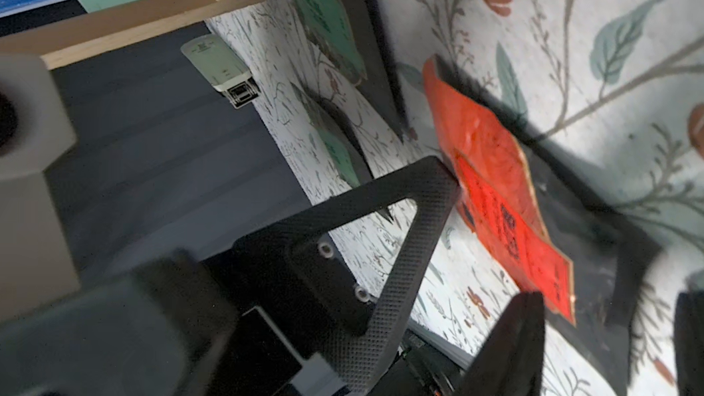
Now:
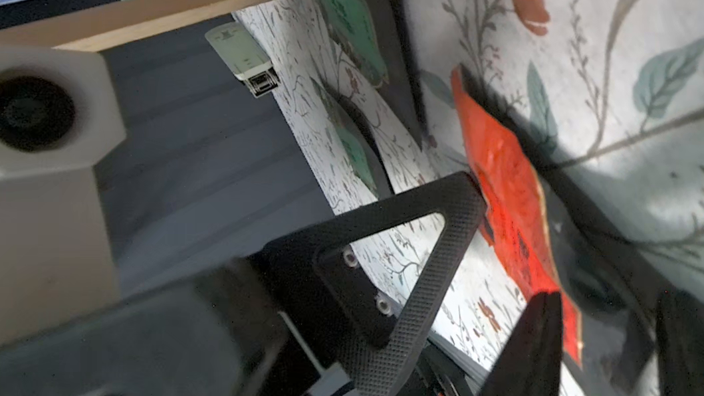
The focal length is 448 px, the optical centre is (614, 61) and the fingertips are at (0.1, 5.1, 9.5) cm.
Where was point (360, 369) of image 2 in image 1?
[341, 357]
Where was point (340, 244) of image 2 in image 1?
[313, 236]
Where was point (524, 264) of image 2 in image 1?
[510, 237]
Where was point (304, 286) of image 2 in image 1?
[277, 281]
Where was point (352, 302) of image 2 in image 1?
[329, 293]
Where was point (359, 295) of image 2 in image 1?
[337, 285]
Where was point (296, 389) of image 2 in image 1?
[275, 381]
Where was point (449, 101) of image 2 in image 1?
[423, 90]
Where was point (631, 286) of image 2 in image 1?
[612, 239]
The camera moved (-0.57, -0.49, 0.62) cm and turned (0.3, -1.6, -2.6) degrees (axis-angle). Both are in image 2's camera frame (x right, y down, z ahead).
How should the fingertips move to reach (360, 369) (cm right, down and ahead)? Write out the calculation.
In image 1: (341, 357)
Lens distortion: small
Without the rotation = (341, 357) rotated by (-0.3, 1.6, 2.6) degrees = (344, 343)
Disparity in y = 343 - 369 = -26 px
Pixels from centre = 343 - 61 = 282 px
Depth = (focal length · move down - pixels from centre · move ahead) / disparity = (448 · (-0.49) - 282 · 0.62) / (-26) = (-219.52 - 174.84) / (-26) = -394.36 / (-26) = 15.2 cm
Right of the camera ≈ -8.6 cm
Down from the camera ≈ 9.8 cm
Offset = (right, down, depth) - fingertips = (-8.6, 9.8, 15.2) - (0.1, 5.1, 9.5) = (-8.7, 4.7, 5.7) cm
Between the fingers? no
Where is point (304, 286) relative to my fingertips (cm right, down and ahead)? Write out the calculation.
In image 1: (277, 281)
Lens distortion: small
Without the rotation = (277, 281) rotated by (-0.3, 1.6, 2.6) degrees = (286, 264)
Disparity in y = 264 - 286 = -22 px
Pixels from centre = 264 - 61 = 203 px
Depth = (focal length · move down - pixels from centre · move ahead) / disparity = (448 · (-0.49) - 203 · 0.62) / (-22) = (-219.52 - 125.86) / (-22) = -345.38 / (-22) = 15.7 cm
Right of the camera ≈ -10.9 cm
Down from the camera ≈ 7.4 cm
Offset = (right, down, depth) - fingertips = (-10.9, 7.4, 15.7) - (0.1, 5.1, 9.5) = (-11.0, 2.3, 6.2) cm
Between the fingers? no
